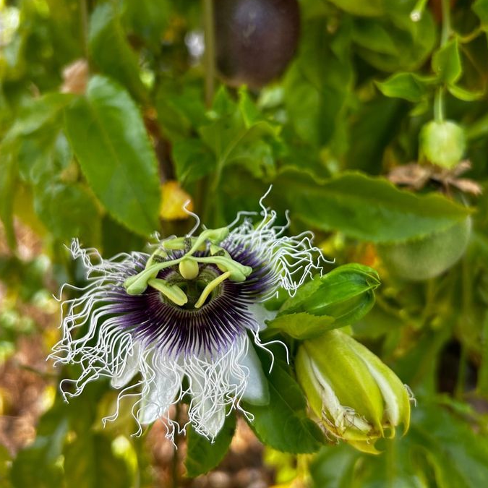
### Check the length of the purple and white corona filament seen at (184, 319). Answer in cm. A rough figure will do. Leave out the unit.
7

### length the flower center seen at (189, 270) please
Answer in cm. A rough figure will do. Leave out the unit.
3

### Could you tell me the width of the flower bud seen at (352, 390), in cm? A rough figure will do. Leave out the unit.
2

### depth from camera for the flower bud seen at (352, 390)
Answer in cm. A rough figure will do. Leave out the unit.
21

